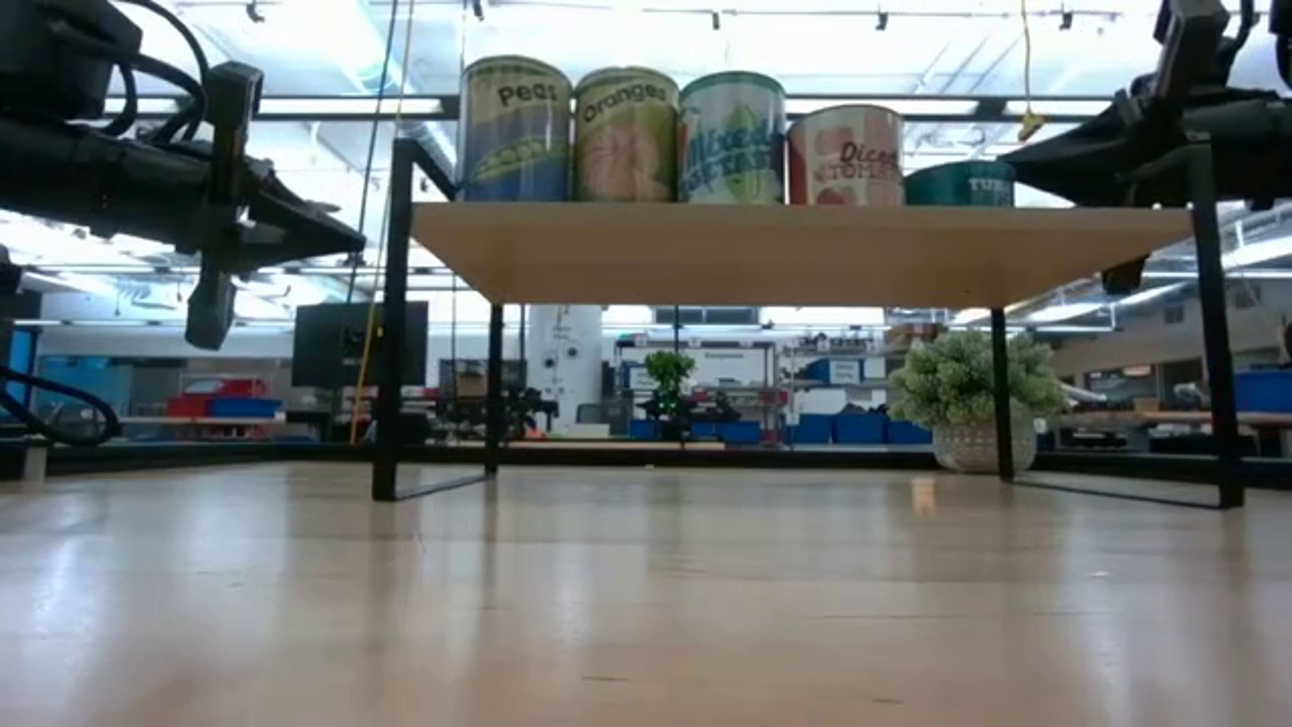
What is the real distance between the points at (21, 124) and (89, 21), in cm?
7.3
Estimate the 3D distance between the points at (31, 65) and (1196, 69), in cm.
63.1
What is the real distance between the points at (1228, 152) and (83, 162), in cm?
65.0
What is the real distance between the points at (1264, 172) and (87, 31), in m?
0.680
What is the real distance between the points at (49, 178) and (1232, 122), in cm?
66.8
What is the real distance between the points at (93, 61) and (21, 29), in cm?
3.2
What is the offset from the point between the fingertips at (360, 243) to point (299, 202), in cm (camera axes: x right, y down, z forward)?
-3.3, -2.4, -1.9
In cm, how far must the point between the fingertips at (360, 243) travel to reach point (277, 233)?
5.2
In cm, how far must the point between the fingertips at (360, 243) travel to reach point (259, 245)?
6.4
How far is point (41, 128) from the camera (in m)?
0.371
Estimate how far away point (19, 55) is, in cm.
36.4
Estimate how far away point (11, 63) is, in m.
0.363
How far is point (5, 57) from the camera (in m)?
0.363
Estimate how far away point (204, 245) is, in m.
0.430
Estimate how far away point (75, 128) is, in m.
0.384
